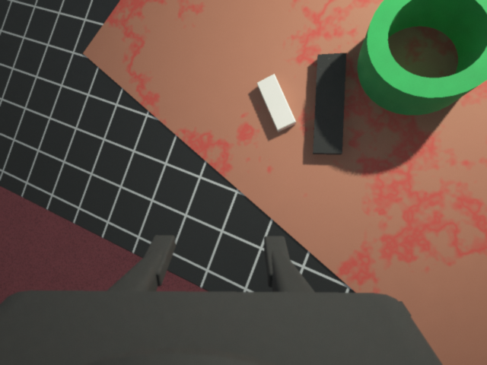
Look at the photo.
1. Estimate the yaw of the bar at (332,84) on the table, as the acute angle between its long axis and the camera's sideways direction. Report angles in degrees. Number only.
86
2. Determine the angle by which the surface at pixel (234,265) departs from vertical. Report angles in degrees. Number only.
90
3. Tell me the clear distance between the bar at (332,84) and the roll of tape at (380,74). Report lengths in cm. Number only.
1.3
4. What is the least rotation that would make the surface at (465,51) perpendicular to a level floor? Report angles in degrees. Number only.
0
